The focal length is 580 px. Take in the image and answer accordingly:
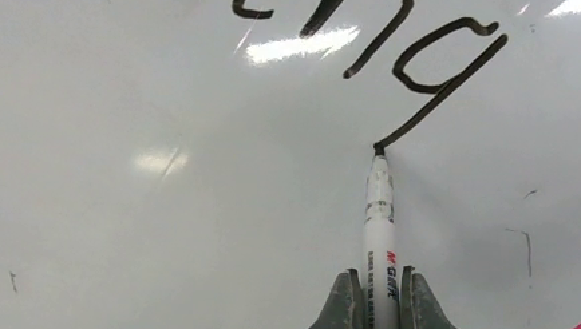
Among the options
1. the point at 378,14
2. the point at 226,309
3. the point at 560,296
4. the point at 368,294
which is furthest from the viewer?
the point at 226,309

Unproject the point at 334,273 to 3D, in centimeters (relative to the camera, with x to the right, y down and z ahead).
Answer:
(1.6, 3.9, 20.5)

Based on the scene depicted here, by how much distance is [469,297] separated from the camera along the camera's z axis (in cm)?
19.4

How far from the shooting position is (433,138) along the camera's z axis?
175mm

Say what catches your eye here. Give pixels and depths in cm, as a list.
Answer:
- thin marker [379, 220]: 15.6 cm

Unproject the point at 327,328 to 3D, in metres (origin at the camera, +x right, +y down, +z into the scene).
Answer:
(0.006, 0.028, 0.098)

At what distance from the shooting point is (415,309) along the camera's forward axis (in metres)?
0.10

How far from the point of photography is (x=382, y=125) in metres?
0.18

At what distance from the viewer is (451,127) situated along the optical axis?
0.17 meters

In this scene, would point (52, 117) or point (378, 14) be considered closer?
point (378, 14)

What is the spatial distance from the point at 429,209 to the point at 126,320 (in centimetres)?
13.3

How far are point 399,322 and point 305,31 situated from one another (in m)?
0.10

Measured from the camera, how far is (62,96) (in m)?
0.20

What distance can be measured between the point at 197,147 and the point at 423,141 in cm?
7.3

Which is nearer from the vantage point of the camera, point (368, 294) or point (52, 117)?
point (368, 294)

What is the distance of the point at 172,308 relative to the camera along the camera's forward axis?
0.23 meters

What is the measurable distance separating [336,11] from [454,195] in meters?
0.07

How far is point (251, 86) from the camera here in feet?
0.59
